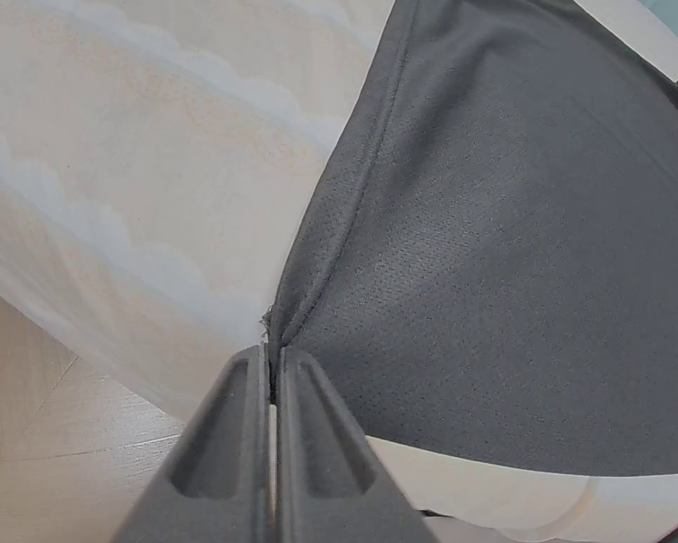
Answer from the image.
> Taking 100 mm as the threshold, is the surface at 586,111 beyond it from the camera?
Yes.
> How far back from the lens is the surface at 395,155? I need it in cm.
Around 13.6 cm.
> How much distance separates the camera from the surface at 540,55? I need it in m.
Around 0.217 m.
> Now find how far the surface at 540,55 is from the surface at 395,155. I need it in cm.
Roughly 18.2 cm in a straight line.
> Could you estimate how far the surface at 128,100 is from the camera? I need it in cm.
Roughly 10.7 cm.
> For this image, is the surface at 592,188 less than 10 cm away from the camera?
No.
